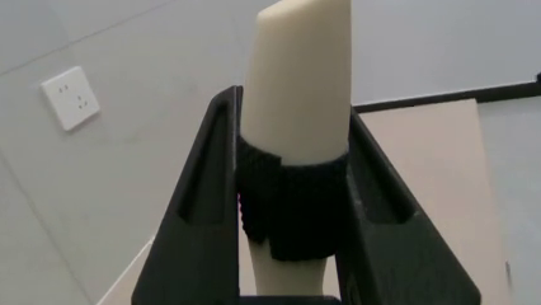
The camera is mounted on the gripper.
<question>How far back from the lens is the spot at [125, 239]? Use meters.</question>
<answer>0.760 meters</answer>
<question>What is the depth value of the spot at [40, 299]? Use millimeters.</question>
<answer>597 millimeters</answer>
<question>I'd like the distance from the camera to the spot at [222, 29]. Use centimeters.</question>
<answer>117.6 centimeters</answer>
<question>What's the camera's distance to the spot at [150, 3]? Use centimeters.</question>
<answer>89.8 centimeters</answer>
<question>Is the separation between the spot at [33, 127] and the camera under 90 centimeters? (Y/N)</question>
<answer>Y</answer>
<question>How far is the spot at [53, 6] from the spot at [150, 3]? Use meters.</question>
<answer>0.267 meters</answer>
